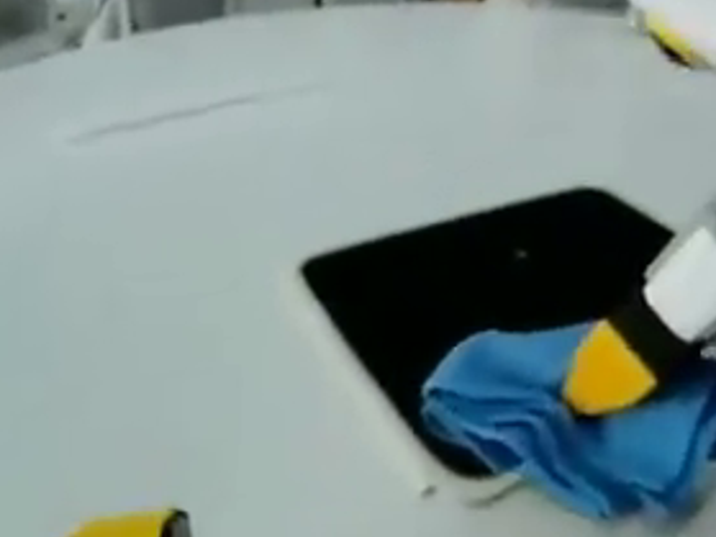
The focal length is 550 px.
Looking at this photo, what's the depth of the surface at (x=60, y=309)?
Answer: Approximately 10.8 in.
What's the camera depth reading for the surface at (x=196, y=32)?
Answer: It's about 37.2 in away.
between the surface at (x=80, y=476) and the surface at (x=186, y=271) which is further from camera
Answer: The surface at (x=186, y=271) is further away.
Estimate the real-world distance between the surface at (x=442, y=458) and the surface at (x=186, y=271).
Answer: That's roughly 7.2 in.
Say which is more distant from the camera: the surface at (x=144, y=240) or the surface at (x=334, y=8).
Answer: The surface at (x=334, y=8) is deeper.
